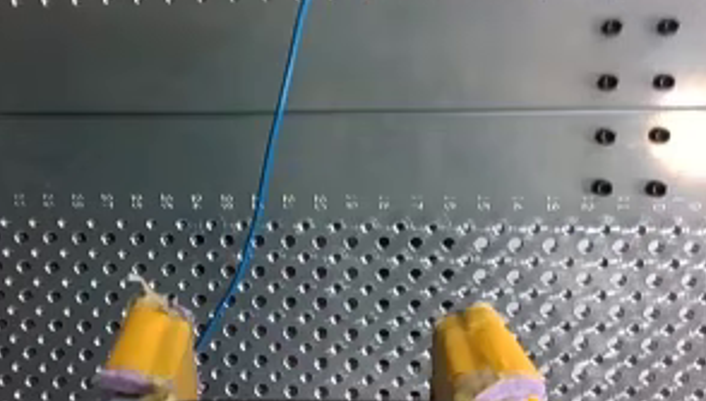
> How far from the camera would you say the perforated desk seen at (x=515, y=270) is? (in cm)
about 45.0 centimetres
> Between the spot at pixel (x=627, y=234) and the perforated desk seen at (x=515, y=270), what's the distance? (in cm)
about 6.8 centimetres
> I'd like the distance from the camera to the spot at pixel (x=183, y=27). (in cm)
about 44.1 centimetres
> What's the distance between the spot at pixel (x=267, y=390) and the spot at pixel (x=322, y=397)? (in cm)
about 3.7 centimetres
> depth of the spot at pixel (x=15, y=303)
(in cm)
about 47.6 centimetres
